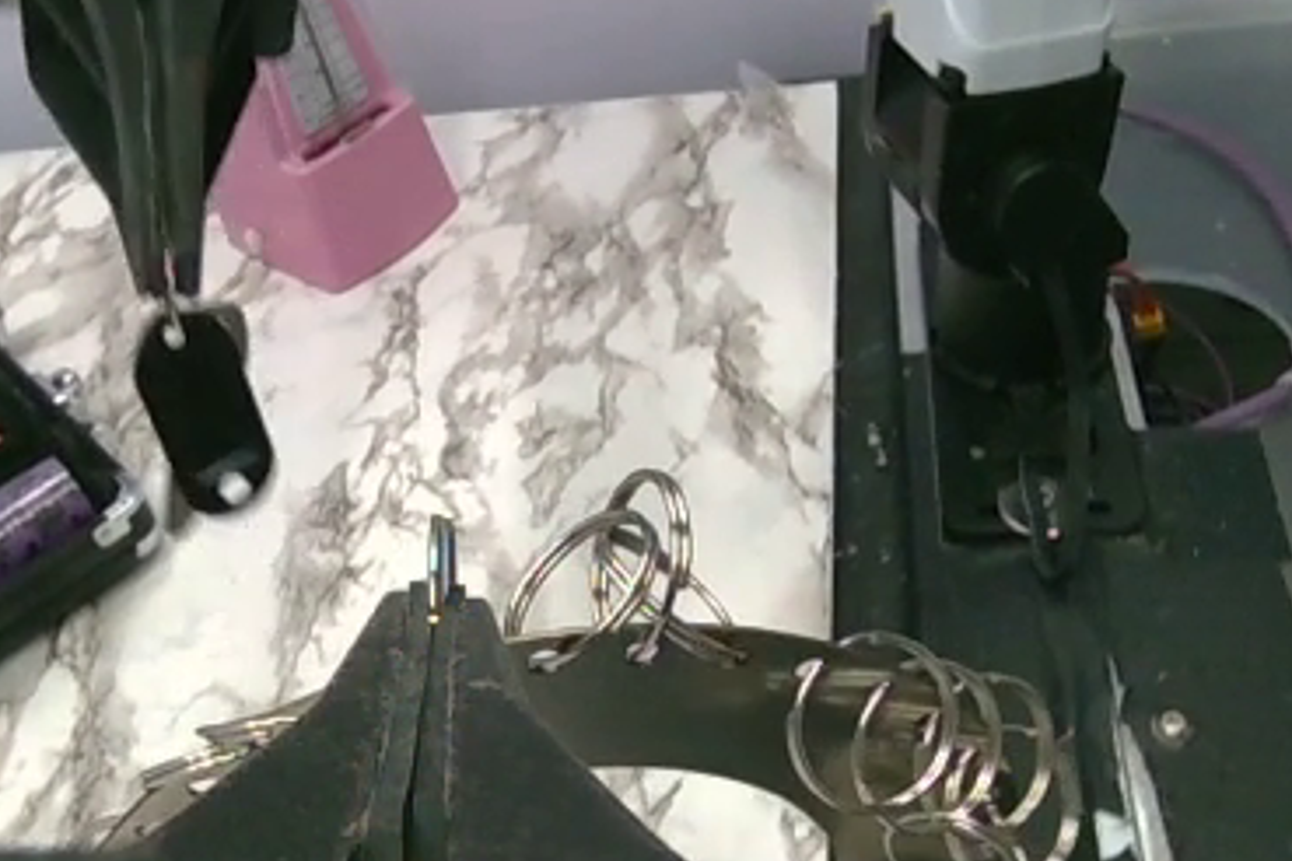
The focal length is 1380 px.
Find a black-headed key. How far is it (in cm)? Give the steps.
Position in the image: (201, 411)
Edges: (151, 421), (253, 396)
Span in pixels = sqrt((253 - 151)^2 + (421 - 396)^2) = 105 px
Actual span: about 2.1 cm
Distance from the camera = focal length * actual span / span in pixels = 1380 * 2.1 / 105 = 27.6 cm
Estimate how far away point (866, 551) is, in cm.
50.7
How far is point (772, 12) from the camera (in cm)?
78.5
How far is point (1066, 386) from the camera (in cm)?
51.9
